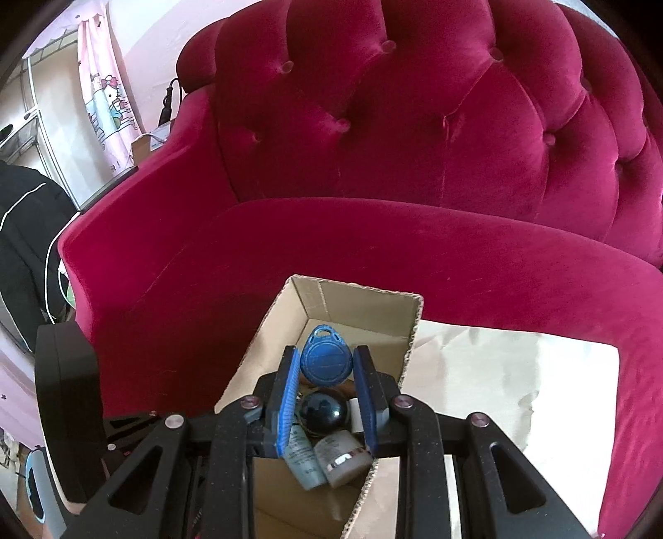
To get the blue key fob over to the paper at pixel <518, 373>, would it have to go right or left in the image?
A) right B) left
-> A
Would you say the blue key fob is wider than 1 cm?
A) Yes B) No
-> A
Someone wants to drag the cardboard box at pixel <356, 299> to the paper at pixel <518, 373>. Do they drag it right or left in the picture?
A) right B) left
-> A
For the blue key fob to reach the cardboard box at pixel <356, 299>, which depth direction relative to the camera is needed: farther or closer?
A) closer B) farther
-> B
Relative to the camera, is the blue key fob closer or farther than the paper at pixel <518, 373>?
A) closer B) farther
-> A
